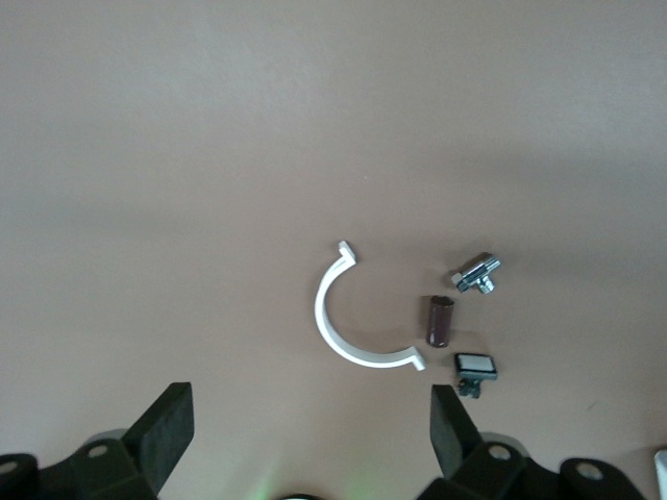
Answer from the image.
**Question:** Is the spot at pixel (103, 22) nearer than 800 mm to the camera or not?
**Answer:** yes

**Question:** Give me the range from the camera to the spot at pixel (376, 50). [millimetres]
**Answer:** ~436 mm

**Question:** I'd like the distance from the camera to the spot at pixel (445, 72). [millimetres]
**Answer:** ~437 mm

